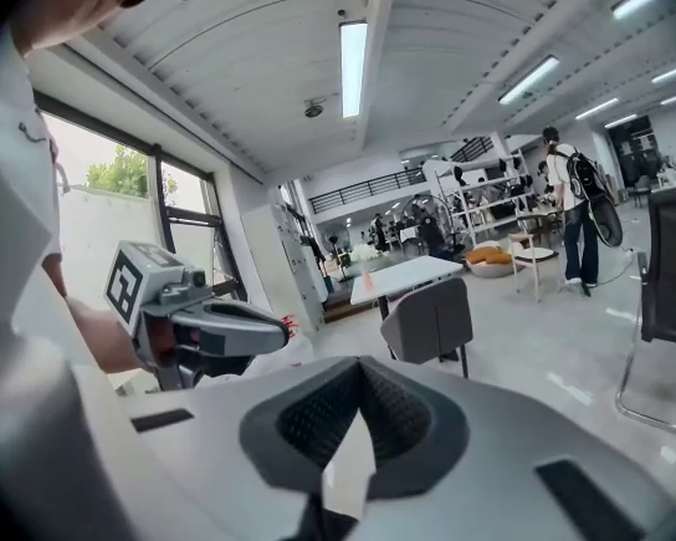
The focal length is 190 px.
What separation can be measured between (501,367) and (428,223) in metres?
2.48

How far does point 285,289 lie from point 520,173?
192.76 inches

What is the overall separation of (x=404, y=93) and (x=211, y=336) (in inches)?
126.39

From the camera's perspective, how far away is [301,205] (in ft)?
14.82

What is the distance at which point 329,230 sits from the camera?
4.63m

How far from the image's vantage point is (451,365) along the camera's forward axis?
46.24 inches

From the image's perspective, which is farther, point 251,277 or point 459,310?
point 251,277

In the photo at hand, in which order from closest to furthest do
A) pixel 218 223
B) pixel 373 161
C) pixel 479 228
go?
pixel 218 223, pixel 479 228, pixel 373 161

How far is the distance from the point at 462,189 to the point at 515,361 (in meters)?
2.76

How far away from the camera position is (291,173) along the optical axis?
3.24 metres

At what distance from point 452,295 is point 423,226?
100.34 inches

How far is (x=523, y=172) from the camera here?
2461mm

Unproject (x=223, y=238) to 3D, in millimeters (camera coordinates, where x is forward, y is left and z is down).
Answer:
(2175, 1449, -392)

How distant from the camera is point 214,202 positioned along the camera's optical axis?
214.1 cm

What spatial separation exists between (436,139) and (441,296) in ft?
12.74

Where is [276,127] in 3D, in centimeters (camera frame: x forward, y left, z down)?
(209.9, 86.9, -189.4)

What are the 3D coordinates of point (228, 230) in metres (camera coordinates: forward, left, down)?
(2.221, 1.413, -0.494)

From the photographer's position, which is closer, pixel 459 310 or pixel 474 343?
pixel 459 310

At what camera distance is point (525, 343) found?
944 millimetres

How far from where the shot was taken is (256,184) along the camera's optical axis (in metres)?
2.95

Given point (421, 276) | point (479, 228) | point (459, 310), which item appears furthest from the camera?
point (479, 228)

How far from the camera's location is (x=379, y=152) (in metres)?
3.14

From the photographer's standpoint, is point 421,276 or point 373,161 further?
point 373,161
